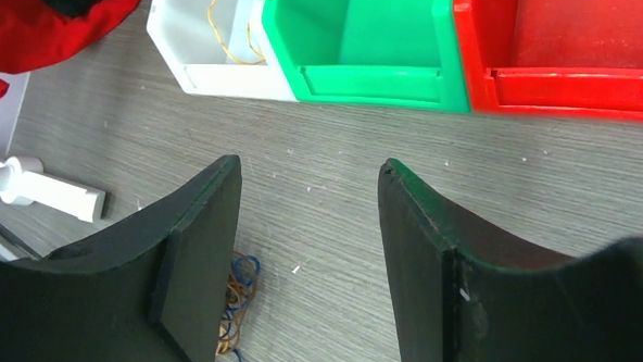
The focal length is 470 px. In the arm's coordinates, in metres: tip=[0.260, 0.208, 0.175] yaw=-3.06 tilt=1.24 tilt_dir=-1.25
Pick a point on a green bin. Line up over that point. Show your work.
Green bin: at (357, 8)
Going straight down, the gripper lands at: (468, 206)
Error right in the picture ~ -0.064 m
Error up in the picture ~ 0.147 m
Picture right, in the arm's axes = (cos(yaw), sin(yaw)) = (cos(-3.06), sin(-3.06)) = (-0.997, -0.082)
Picture up, in the arm's axes = (-sin(yaw), cos(yaw)) = (0.082, -0.997)
Move = error right * picture right + error up * picture up = -0.064 * (-0.997, -0.082) + 0.147 * (0.082, -0.997) = (0.076, -0.141) m
New position = tip + move = (0.260, 0.208) + (0.076, -0.141) = (0.336, 0.067) m
Distance to move = sqrt(0.076**2 + (-0.141)**2) = 0.160 m
Lined up already (within 0.02 m)? 0.160 >= 0.02, so no
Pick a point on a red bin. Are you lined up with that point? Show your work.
Red bin: at (617, 7)
Going straight down, the gripper lands at: (468, 206)
Error right in the picture ~ 0.092 m
Error up in the picture ~ 0.099 m
Picture right, in the arm's axes = (cos(yaw), sin(yaw)) = (cos(-3.06), sin(-3.06)) = (-0.997, -0.082)
Picture up, in the arm's axes = (-sin(yaw), cos(yaw)) = (0.082, -0.997)
Move = error right * picture right + error up * picture up = 0.092 * (-0.997, -0.082) + 0.099 * (0.082, -0.997) = (-0.084, -0.106) m
New position = tip + move = (0.260, 0.208) + (-0.084, -0.106) = (0.176, 0.102) m
Distance to move = sqrt((-0.084)**2 + (-0.106)**2) = 0.135 m
Lined up (within 0.02 m)? 0.135 >= 0.02, so no
